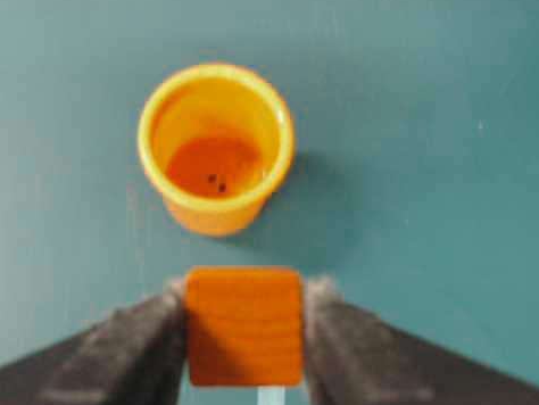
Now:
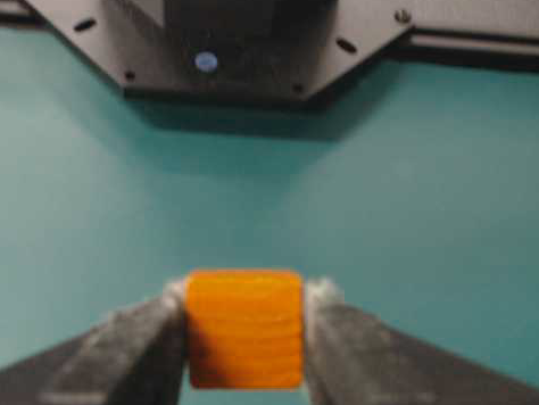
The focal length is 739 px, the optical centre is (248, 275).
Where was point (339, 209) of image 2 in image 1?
out of view
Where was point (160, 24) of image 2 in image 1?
out of view
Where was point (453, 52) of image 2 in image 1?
out of view
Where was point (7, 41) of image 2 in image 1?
out of view
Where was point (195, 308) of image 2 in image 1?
moved
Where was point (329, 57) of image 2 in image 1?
out of view
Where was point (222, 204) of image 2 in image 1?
out of view
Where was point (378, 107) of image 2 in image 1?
out of view
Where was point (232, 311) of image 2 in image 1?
moved
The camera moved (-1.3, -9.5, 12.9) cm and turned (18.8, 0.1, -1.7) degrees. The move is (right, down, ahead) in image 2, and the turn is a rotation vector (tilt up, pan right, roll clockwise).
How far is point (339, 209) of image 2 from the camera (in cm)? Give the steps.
In image 1: out of view, so can't triangulate
Depth by eye ≈ 32.2 cm
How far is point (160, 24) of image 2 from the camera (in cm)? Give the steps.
In image 1: out of view, so can't triangulate
Depth by eye ≈ 32.7 cm
